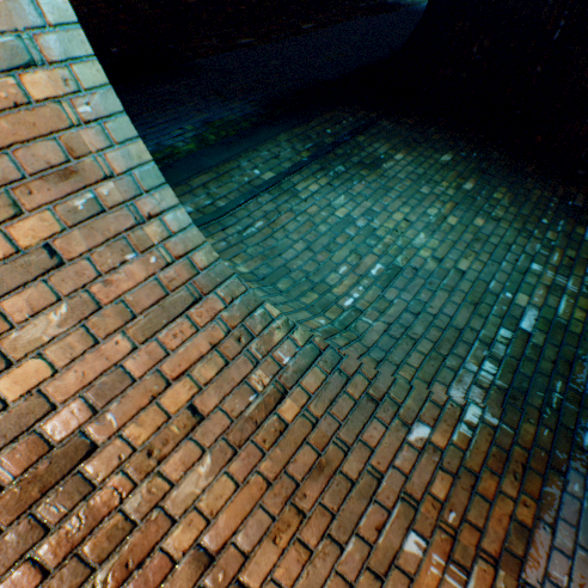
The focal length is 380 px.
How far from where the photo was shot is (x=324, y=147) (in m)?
3.85

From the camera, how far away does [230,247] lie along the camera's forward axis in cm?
267

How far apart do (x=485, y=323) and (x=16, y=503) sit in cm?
245

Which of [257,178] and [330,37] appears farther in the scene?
[330,37]

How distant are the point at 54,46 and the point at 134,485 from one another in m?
1.50

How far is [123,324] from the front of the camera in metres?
1.46

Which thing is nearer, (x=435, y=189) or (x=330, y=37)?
(x=435, y=189)

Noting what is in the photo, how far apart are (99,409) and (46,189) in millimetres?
762

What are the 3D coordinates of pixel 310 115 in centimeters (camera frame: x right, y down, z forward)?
(19, -192, 435)

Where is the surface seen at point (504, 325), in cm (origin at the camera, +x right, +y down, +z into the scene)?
(138, 21, 238)

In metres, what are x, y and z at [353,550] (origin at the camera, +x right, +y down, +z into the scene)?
(0.23, 1.00, 1.39)

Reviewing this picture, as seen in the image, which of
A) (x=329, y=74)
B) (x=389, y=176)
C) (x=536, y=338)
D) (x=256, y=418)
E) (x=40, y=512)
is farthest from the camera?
(x=329, y=74)

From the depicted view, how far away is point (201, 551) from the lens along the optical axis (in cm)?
128

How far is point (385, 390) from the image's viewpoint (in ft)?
6.07

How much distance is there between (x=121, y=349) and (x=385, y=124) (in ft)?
13.1

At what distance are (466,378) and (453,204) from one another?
1.86m

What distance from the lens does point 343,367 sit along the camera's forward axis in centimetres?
185

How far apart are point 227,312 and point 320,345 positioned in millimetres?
483

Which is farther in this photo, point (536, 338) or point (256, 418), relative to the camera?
point (536, 338)

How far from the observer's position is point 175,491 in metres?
1.34

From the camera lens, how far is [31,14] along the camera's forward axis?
1.35m

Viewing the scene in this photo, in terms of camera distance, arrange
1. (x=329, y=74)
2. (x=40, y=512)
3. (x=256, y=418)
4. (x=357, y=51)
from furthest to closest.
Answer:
(x=357, y=51)
(x=329, y=74)
(x=256, y=418)
(x=40, y=512)

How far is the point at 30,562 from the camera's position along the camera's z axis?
1111mm
